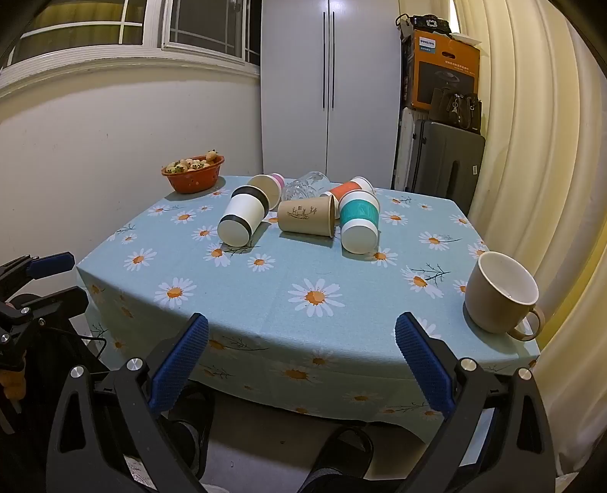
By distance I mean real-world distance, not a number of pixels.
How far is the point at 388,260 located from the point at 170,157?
0.977m

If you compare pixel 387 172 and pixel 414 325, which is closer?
pixel 414 325

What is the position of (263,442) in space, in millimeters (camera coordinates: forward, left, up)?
(414, 94, -471)

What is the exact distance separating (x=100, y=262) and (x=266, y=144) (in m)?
1.612

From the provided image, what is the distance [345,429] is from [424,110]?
154.8 centimetres

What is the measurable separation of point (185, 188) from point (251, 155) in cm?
120.6

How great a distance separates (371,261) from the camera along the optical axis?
342mm

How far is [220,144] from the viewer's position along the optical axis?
48.78 inches

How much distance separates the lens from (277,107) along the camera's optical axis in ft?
4.986

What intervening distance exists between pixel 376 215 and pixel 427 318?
0.179m

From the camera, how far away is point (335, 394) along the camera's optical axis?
10.59 inches

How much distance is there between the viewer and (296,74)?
1358 millimetres

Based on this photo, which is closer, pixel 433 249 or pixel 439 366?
pixel 439 366

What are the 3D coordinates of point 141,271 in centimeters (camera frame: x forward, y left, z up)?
(30.8, 25.8, -3.9)

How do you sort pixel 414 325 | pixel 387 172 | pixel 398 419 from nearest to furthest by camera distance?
1. pixel 414 325
2. pixel 398 419
3. pixel 387 172

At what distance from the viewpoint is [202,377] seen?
36.2 cm

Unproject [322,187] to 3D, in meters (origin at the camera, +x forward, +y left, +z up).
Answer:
(0.456, -0.038, 0.118)

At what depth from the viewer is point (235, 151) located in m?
1.420

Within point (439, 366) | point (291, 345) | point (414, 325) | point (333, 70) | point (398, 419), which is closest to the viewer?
point (439, 366)

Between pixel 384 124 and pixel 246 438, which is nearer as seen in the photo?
pixel 246 438

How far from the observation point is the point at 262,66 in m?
1.354

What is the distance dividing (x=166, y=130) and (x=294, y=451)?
120.2 centimetres

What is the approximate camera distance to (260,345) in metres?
0.235
